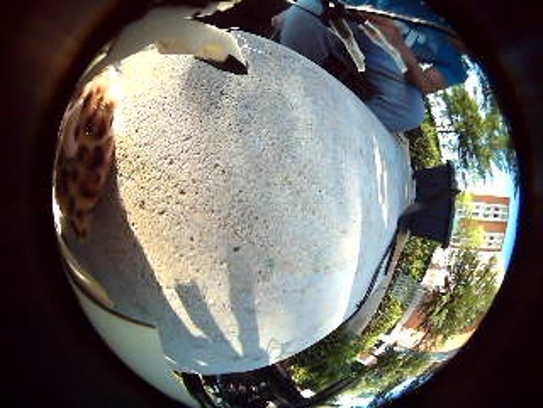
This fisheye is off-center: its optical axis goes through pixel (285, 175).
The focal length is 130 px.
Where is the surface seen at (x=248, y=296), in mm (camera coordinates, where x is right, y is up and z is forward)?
(-33, -101, 95)

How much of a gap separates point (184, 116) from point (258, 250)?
4.83 inches

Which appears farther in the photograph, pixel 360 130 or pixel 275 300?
pixel 360 130

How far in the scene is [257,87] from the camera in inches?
3.94

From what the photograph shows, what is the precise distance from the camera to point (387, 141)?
29.2 cm

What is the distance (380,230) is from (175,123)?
1.278 ft

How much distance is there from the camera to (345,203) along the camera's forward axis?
0.16 m

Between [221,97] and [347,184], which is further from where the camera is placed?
[347,184]

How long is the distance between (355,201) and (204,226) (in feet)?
0.63

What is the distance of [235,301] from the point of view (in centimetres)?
8.8

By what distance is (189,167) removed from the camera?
76 mm

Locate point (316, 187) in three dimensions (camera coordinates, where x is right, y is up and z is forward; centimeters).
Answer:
(3.5, 0.1, 13.5)

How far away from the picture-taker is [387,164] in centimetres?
27.6

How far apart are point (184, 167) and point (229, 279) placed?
95mm

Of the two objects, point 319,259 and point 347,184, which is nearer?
point 319,259

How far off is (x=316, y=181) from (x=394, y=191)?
0.35 metres

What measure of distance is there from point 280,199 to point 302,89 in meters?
0.13

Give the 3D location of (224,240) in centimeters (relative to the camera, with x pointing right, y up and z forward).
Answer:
(-4.5, -3.9, 8.8)

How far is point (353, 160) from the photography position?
0.582 feet

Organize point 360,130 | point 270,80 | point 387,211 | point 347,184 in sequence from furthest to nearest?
point 387,211 > point 360,130 > point 347,184 > point 270,80

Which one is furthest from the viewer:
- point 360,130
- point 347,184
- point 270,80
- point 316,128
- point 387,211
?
point 387,211

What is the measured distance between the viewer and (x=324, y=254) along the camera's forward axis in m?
0.14

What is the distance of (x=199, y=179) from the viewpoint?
0.261ft
